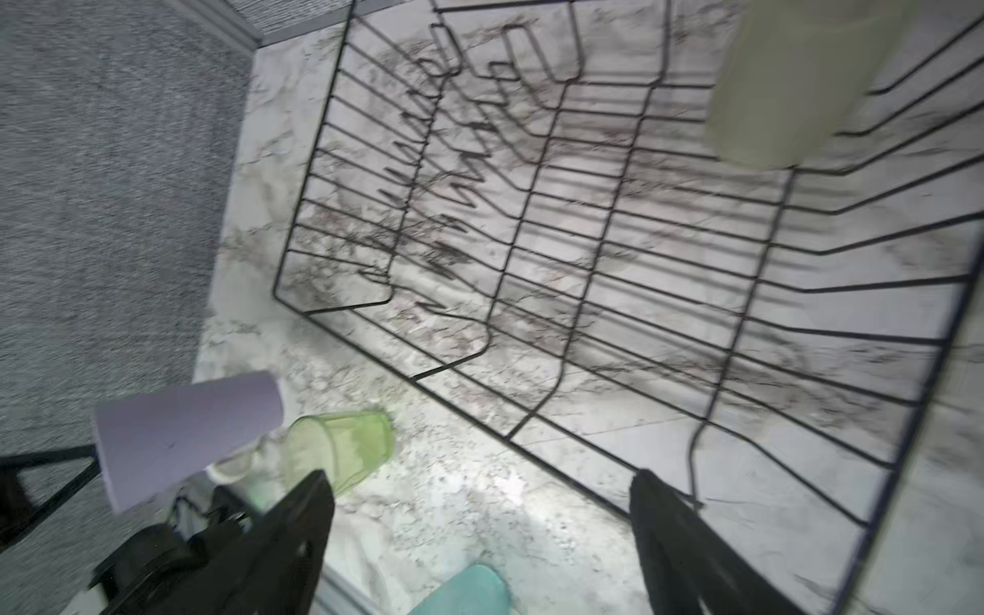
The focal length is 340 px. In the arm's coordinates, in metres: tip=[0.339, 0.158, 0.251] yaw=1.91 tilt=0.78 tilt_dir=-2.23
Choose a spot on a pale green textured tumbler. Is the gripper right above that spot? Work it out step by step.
Pale green textured tumbler: at (343, 443)
Going straight down, the gripper lands at: (602, 397)
Error right in the image ~ -0.234 m
Error up in the image ~ -0.043 m
Image right, in the arm's axes = (cos(yaw), sin(yaw)) = (cos(1.91), sin(1.91)) = (-0.333, 0.943)
Image up, in the arm's axes = (-sin(yaw), cos(yaw)) = (-0.943, -0.333)
Move = error right * image right + error up * image up = -0.234 * (-0.333, 0.943) + (-0.043) * (-0.943, -0.333) = (0.118, -0.206) m
New position = tip + move = (0.339, 0.158) + (0.118, -0.206) = (0.457, -0.048) m
Distance to move = sqrt(0.118**2 + (-0.206)**2) = 0.237 m
Lined up (within 0.02 m)? 0.237 >= 0.02, so no
